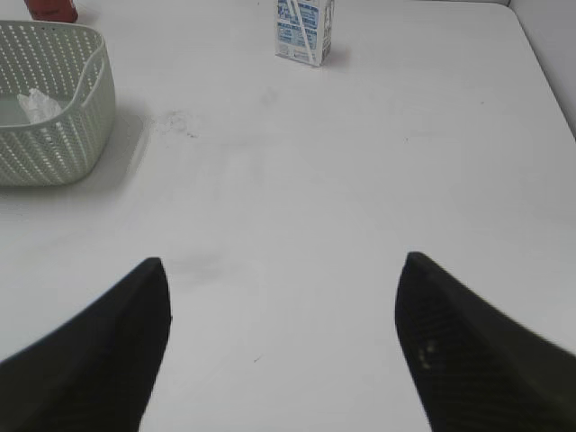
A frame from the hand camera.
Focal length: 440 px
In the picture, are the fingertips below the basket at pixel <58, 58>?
Yes.
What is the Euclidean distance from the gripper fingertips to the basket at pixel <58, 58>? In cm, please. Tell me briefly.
Distance from the claw tips to the basket at pixel <58, 58> is estimated at 42.4 cm.
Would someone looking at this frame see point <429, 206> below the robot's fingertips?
No.
